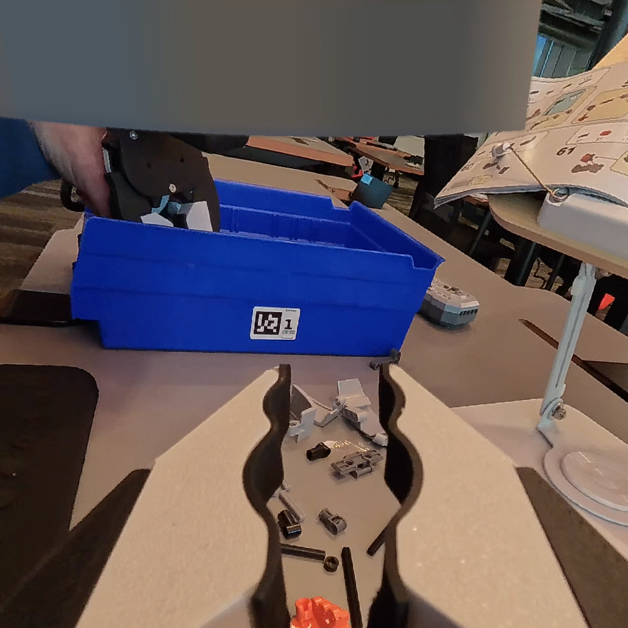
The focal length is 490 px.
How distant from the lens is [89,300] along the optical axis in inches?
14.62

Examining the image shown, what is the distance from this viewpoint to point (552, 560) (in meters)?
0.067

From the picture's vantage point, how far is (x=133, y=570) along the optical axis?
0.068m

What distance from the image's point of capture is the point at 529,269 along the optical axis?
1121mm

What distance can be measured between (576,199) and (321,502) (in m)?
0.230

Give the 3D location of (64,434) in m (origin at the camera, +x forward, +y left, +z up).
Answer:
(0.267, 0.136, -0.068)

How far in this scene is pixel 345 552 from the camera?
236 mm

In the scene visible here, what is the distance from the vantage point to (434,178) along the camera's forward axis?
2877 mm

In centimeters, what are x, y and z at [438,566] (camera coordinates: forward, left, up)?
(6.7, -1.9, -3.8)

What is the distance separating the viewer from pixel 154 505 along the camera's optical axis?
80 millimetres

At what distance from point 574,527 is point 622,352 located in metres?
0.667

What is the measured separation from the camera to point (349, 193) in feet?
5.600

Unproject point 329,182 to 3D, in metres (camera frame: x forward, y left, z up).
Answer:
(1.754, -0.061, 0.409)

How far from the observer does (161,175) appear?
1.325 ft
